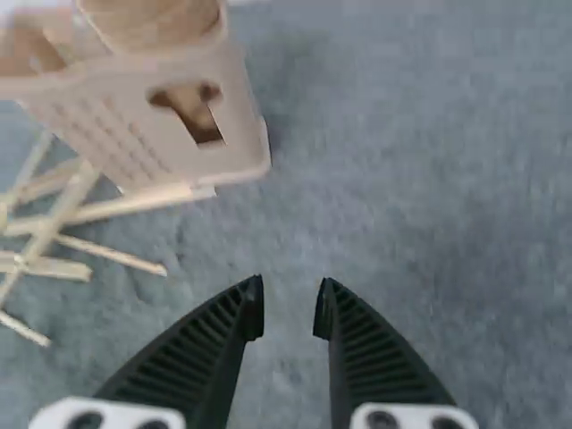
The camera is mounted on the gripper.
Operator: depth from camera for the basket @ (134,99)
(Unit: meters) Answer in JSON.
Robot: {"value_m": 0.250}
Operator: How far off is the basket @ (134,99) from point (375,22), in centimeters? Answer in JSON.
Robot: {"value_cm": 24.1}
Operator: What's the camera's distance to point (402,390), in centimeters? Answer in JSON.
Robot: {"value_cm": 8.2}
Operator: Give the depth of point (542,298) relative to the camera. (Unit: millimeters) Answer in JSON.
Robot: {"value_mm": 275}
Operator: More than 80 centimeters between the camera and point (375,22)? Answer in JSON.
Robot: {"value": false}
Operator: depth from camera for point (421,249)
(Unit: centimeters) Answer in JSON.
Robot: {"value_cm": 30.0}
